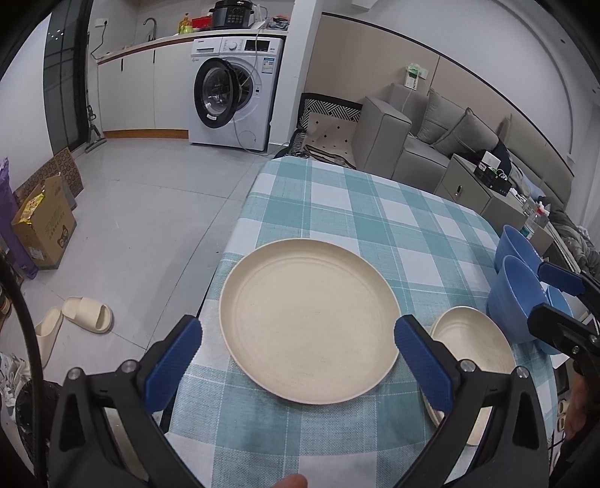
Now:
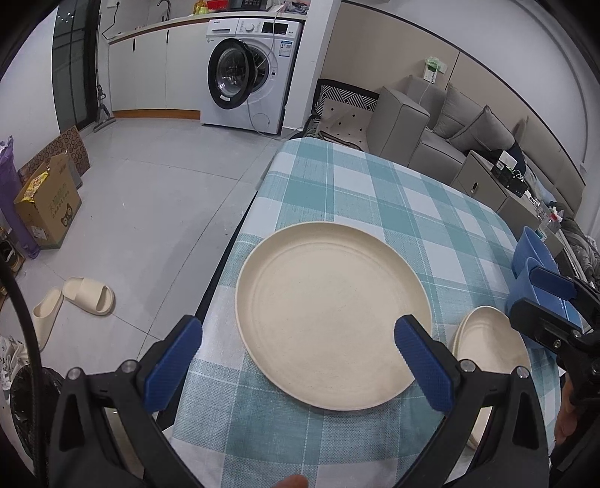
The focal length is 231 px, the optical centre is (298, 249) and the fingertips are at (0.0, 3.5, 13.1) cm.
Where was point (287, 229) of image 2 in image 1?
[265, 247]
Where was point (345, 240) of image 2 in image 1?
[319, 254]
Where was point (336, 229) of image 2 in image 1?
[311, 244]
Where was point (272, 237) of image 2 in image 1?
[251, 254]
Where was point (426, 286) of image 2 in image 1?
[399, 291]
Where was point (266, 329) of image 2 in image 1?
[248, 335]
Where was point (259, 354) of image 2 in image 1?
[242, 357]
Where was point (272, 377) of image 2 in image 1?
[253, 377]
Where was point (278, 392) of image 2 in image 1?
[259, 390]
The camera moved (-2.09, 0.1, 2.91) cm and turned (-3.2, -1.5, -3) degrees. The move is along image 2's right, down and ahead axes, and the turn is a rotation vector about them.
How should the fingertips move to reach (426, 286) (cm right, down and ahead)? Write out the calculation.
In image 1: (399, 291)
Lens distortion: too large to triangulate
Depth by eye ≈ 26.8 cm
Right of the camera ≈ 16.9 cm
Down from the camera ≈ 4.9 cm
From the fingertips = (right, down, depth) - fingertips = (16.9, 4.9, 26.8) - (0.0, 3.5, 13.1) = (16.9, 1.4, 13.7) cm
Between the fingers? no
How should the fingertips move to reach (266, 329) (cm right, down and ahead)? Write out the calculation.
In image 1: (248, 335)
Lens distortion: too large to triangulate
Depth by eye ≈ 19.3 cm
Right of the camera ≈ -2.8 cm
Down from the camera ≈ 7.0 cm
From the fingertips = (right, down, depth) - fingertips = (-2.8, 7.0, 19.3) - (0.0, 3.5, 13.1) = (-2.8, 3.5, 6.2) cm
Between the fingers? no
